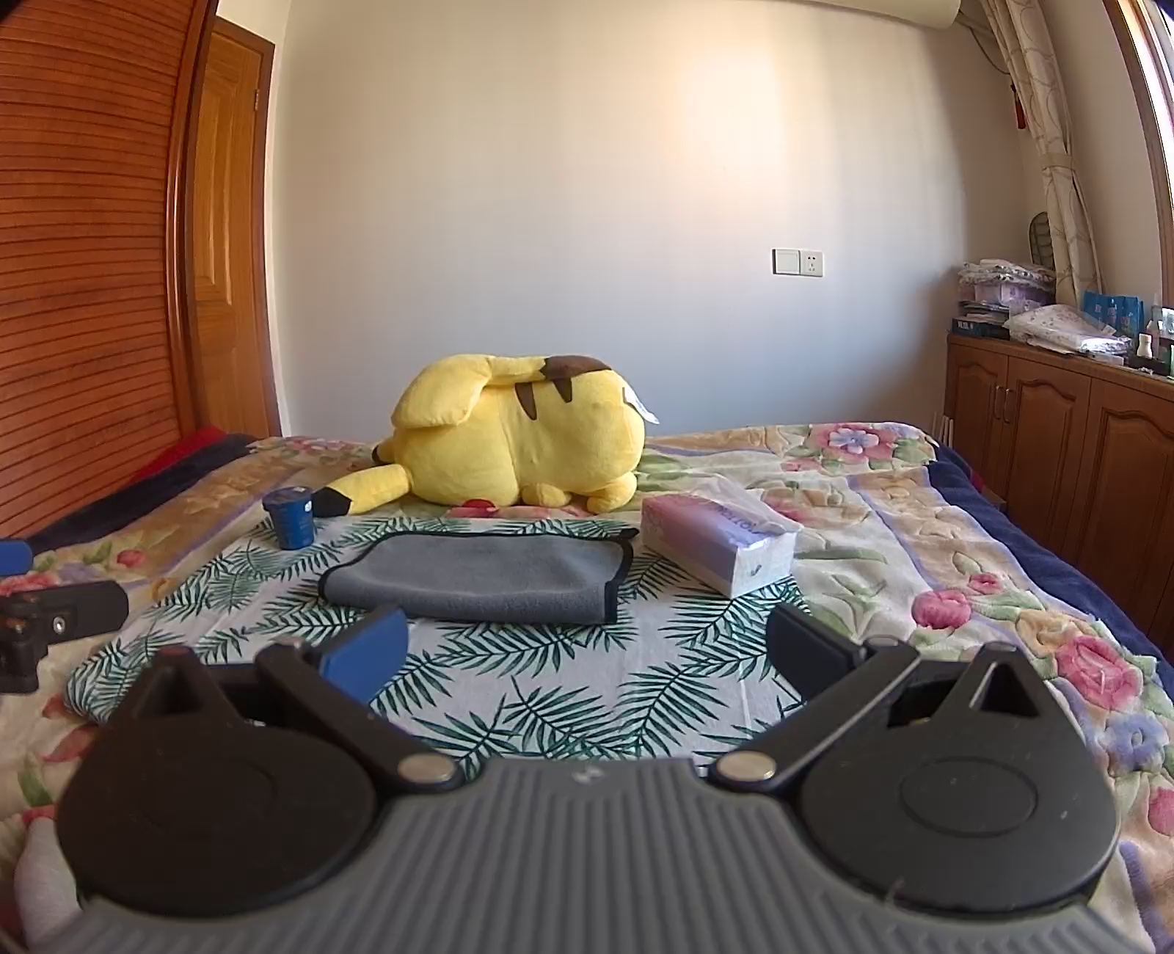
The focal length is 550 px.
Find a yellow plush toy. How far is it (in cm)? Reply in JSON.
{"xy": [540, 432], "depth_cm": 77.6}
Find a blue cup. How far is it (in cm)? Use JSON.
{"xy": [291, 508], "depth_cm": 59.0}
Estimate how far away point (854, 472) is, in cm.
86.9
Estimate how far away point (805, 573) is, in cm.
55.1
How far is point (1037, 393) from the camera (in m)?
1.08
